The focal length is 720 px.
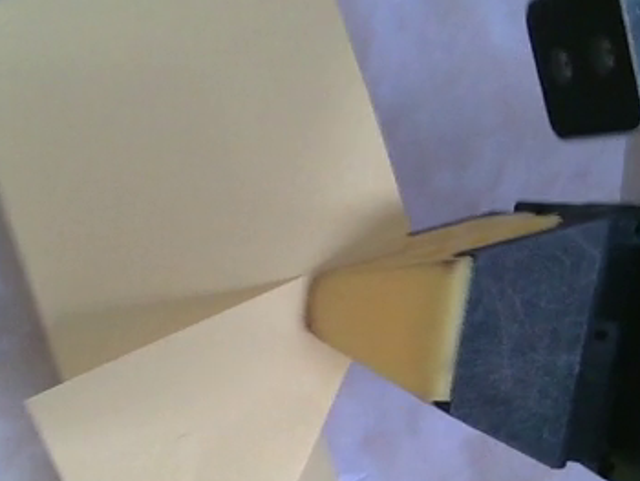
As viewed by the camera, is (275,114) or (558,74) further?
(558,74)

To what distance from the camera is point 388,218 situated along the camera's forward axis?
7.47 inches

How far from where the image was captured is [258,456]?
0.180 meters

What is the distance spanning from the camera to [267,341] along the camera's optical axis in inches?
7.04

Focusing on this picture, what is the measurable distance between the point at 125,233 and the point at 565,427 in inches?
4.59

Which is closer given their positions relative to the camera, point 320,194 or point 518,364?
point 518,364

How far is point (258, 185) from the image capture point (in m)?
0.183

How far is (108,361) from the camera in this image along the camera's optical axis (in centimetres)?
17.7

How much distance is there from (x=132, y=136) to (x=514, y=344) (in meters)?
0.105

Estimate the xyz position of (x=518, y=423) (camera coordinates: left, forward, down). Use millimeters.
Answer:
(-45, 164, 42)

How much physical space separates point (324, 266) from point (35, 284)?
75 mm

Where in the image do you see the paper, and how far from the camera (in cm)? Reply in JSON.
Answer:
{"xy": [161, 138], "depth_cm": 18.1}

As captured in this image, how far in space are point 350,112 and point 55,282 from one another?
87mm

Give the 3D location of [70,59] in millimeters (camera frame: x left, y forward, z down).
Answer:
(63, 182, -45)

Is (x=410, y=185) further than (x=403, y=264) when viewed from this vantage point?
Yes

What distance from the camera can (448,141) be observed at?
0.378 m

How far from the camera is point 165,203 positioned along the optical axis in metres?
0.181

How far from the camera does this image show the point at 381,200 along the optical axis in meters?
0.189
